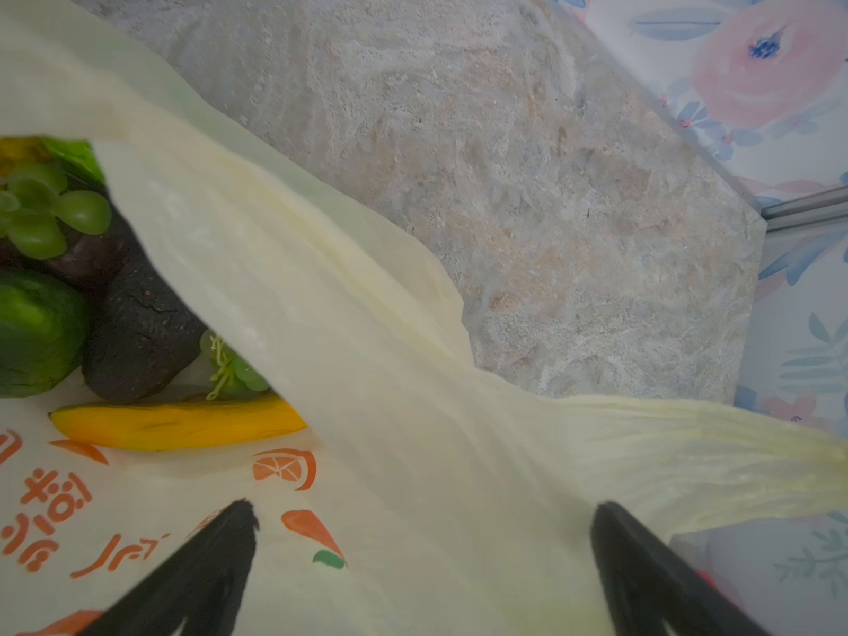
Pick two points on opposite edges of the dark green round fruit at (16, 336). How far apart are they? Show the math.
Real size ≈ 5.7 cm
Opposite edges: (16, 268), (16, 397)
Apparent size = 397 − 268 = 129 px
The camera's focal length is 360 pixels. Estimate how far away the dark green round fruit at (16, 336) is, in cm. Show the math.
Depth = focal length × real size / apparent size = 360 × 5.7 / 129 = 15.9 cm
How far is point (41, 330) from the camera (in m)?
0.16
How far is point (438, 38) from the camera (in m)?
0.32
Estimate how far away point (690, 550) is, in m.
0.44
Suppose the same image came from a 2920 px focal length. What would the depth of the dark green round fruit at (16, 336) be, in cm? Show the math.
Depth = focal length × real size / apparent size = 2920 × 5.7 / 129 = 129.0 cm
